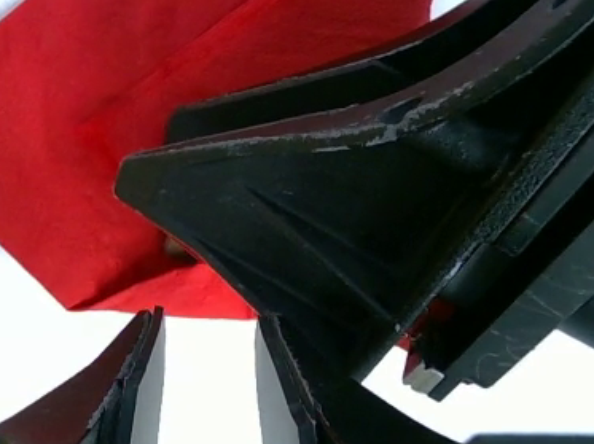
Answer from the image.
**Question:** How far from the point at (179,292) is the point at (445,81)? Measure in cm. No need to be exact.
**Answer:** 13 cm

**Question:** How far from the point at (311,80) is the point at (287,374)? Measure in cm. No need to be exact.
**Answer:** 9 cm

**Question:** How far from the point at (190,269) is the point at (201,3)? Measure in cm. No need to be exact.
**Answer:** 8 cm

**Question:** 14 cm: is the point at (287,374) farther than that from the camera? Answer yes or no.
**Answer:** no

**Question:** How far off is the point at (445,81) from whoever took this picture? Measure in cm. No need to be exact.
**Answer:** 12 cm

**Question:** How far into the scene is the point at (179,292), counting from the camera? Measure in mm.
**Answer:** 212 mm

